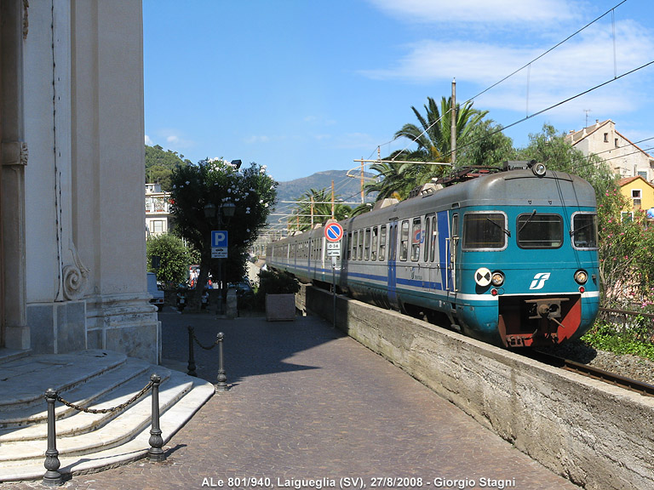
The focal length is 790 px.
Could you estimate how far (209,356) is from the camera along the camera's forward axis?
1552cm

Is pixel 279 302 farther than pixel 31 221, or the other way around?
pixel 279 302

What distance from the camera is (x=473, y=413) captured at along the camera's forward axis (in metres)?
10.0

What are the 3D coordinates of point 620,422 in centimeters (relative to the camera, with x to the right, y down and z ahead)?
(245, 148, 657)

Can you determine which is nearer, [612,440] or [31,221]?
[612,440]

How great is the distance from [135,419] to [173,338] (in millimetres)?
10186

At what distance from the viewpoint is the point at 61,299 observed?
1205 cm

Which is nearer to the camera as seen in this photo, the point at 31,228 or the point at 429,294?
the point at 31,228

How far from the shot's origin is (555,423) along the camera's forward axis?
7.67 m

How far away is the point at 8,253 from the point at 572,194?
9.00 meters

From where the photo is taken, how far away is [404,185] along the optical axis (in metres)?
41.9

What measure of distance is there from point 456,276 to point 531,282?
1206mm

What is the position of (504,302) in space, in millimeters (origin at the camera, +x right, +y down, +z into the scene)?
(2888, 935, 12820)

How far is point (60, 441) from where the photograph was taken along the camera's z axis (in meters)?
7.66

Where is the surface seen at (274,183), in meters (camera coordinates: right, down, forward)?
(-2.43, -2.87, 36.92)

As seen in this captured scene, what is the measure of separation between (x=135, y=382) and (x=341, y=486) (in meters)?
4.52

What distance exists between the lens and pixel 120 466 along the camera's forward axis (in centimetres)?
748

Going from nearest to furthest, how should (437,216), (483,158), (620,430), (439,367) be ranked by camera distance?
(620,430)
(439,367)
(437,216)
(483,158)

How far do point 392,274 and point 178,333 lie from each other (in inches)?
241

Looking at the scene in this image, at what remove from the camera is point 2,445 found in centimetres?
736

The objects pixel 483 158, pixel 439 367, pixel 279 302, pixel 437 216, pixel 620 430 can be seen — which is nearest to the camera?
pixel 620 430

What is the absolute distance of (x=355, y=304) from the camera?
59.7 feet

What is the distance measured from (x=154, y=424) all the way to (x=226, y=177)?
86.2ft
